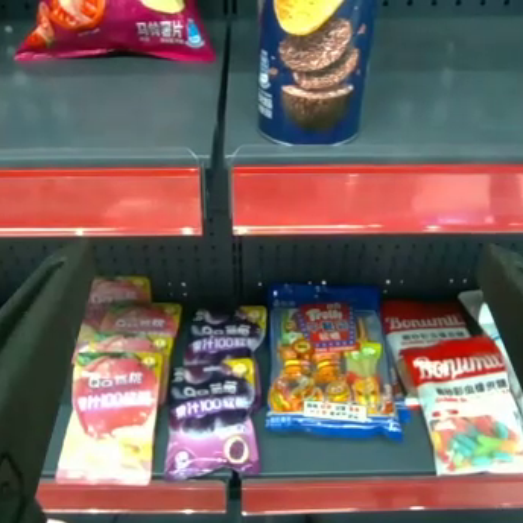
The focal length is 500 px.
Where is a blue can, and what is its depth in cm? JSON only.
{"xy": [315, 32], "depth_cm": 25.1}
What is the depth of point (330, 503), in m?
0.578
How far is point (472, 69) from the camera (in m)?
0.381
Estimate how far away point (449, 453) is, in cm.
57.9
